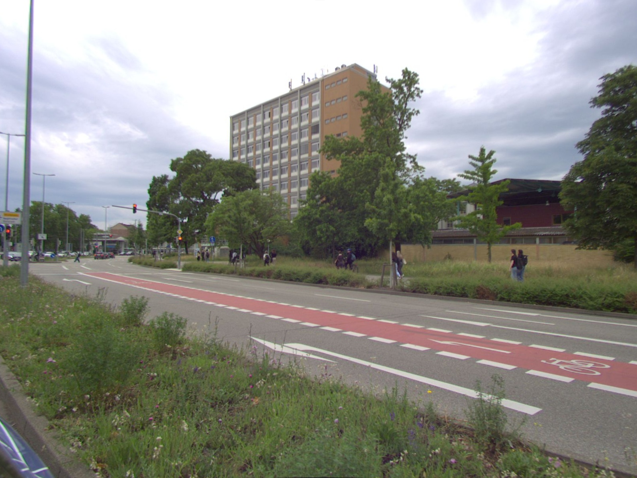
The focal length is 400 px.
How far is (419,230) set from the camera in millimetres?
30894

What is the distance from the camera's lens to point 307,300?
45.5 feet

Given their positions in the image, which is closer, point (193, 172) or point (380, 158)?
point (380, 158)

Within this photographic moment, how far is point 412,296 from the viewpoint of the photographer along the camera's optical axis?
1635cm

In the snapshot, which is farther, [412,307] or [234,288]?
[234,288]

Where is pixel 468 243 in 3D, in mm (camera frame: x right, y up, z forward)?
(13985, -417, 36875)

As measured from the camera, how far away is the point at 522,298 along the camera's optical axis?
13.1 meters

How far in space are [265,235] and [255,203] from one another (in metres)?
3.59

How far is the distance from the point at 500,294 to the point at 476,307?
1.68 m

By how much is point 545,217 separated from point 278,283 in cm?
4510

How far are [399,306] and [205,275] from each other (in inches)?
860

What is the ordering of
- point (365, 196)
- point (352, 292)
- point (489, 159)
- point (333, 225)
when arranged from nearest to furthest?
point (352, 292) → point (489, 159) → point (365, 196) → point (333, 225)

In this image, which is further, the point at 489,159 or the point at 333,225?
the point at 333,225

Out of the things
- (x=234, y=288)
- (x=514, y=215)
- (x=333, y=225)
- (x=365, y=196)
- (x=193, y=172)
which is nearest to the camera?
(x=234, y=288)

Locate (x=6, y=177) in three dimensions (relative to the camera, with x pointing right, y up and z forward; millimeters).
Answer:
(-29419, 5702, 37793)

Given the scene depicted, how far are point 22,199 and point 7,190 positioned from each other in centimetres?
3188

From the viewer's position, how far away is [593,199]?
20993mm

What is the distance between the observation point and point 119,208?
36.1m

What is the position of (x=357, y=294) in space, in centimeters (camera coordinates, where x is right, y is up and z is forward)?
(167, -231, 1713)

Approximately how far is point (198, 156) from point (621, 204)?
2649 inches

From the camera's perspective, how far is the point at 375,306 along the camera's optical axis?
41.7ft

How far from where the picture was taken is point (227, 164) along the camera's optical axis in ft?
244

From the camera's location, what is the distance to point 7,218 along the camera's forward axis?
31.5 metres
